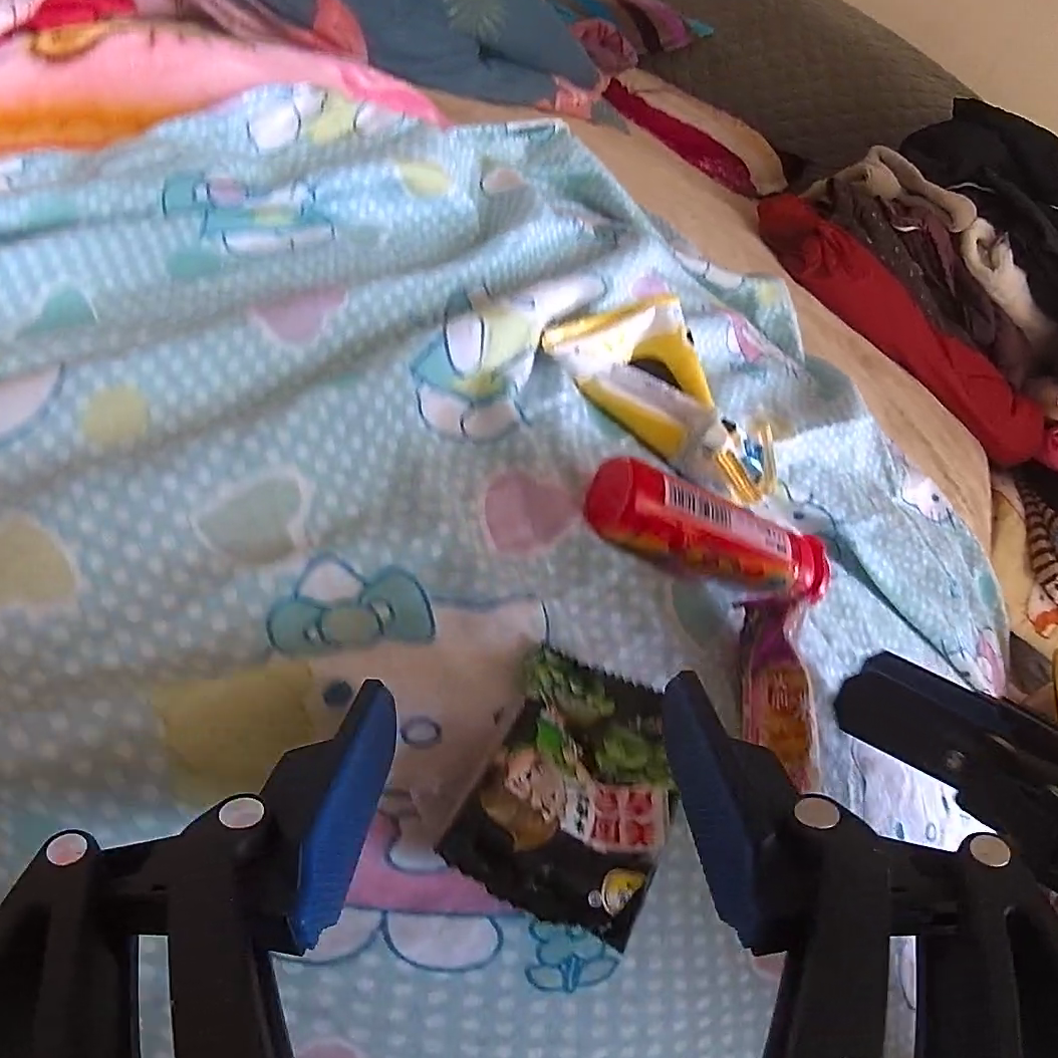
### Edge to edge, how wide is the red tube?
Something like 0.029 meters.

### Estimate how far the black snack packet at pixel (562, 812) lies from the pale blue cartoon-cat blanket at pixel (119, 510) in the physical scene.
~0.126 meters

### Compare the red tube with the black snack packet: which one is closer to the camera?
Pretty sure it's the black snack packet.

